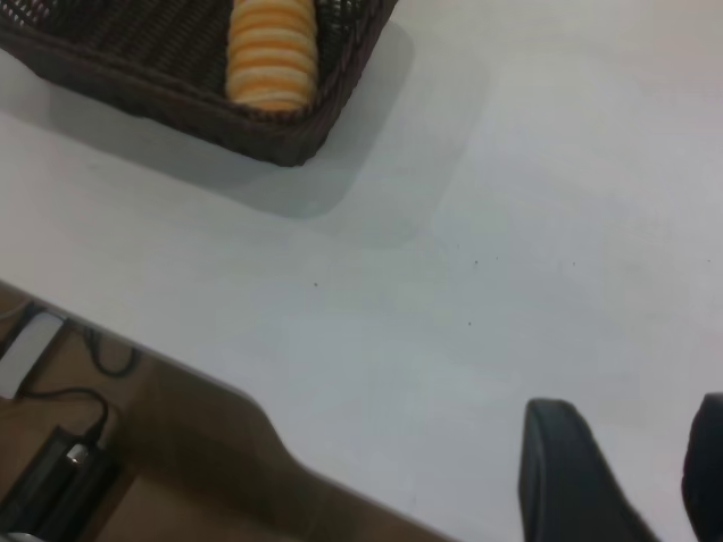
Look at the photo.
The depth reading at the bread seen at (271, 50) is 47.5 cm.
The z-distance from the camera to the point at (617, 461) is 41.1 cm.
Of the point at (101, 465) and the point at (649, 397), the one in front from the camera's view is the point at (649, 397).
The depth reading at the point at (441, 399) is 42.7 cm.
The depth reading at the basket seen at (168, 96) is 42.3 cm.
